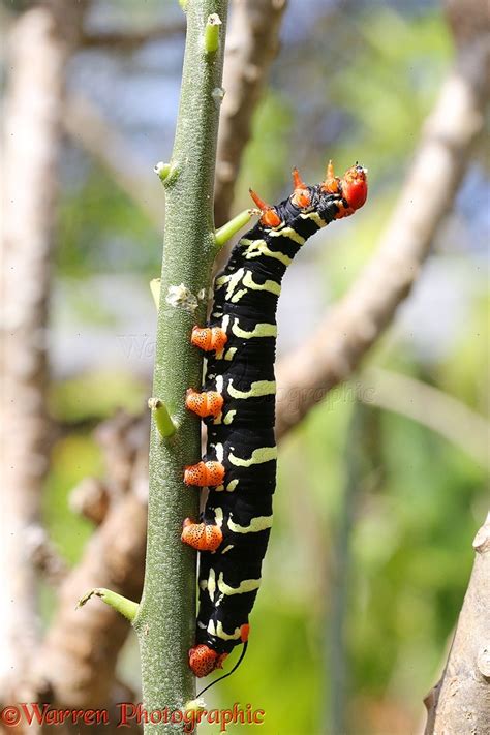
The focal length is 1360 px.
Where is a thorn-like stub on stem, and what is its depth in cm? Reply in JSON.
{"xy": [113, 602], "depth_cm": 31.5}
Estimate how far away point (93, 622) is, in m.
0.43
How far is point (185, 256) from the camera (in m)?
0.31
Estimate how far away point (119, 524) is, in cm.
42.8
